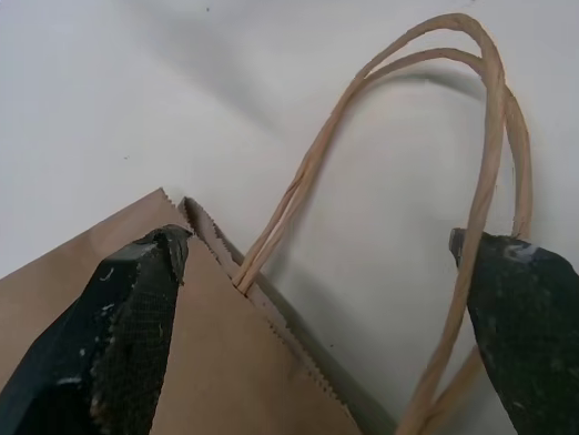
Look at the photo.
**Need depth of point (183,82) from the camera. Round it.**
8 in

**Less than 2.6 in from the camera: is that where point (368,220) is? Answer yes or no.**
no

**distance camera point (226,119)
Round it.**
7 in

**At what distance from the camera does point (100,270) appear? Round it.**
3 in

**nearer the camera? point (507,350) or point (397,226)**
point (507,350)

